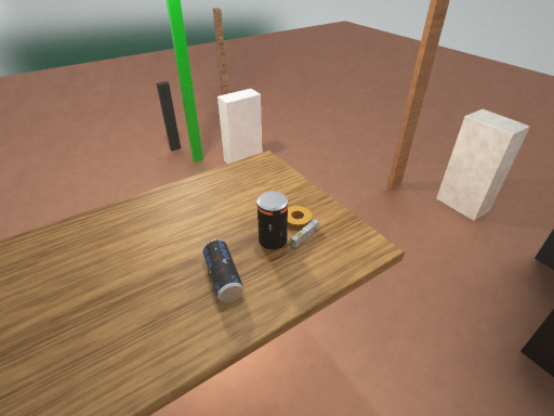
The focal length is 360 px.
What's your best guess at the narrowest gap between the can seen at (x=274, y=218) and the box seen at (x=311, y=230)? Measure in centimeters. Around 1 centimetre
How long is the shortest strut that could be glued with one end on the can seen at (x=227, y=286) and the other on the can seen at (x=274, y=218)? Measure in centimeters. Around 8 centimetres
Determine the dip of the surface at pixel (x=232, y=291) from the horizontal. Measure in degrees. Around 88 deg
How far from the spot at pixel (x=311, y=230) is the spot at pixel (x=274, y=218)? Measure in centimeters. Around 13 centimetres
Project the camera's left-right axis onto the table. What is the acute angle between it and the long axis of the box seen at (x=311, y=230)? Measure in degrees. Around 49 deg
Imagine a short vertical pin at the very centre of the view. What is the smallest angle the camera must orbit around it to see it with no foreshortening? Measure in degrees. Around 39 deg
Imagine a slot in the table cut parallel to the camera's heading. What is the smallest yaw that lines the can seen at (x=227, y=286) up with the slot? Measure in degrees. Around 22 deg
